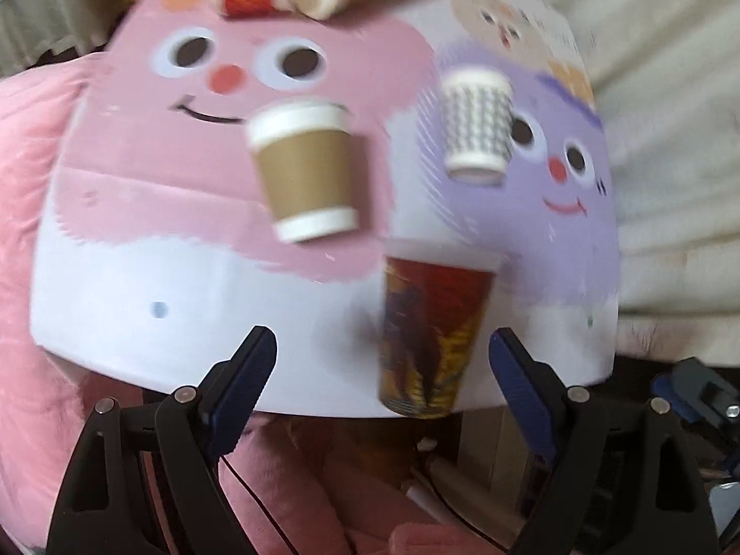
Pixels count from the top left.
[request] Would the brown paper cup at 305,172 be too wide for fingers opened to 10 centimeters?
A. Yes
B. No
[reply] B. No
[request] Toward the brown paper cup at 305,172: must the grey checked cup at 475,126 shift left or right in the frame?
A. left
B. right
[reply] A. left
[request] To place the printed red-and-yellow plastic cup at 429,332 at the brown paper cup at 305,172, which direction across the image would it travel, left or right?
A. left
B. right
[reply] A. left
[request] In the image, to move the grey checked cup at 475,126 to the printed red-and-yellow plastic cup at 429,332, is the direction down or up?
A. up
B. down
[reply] B. down
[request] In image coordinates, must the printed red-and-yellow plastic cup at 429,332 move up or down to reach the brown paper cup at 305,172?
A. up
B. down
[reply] A. up
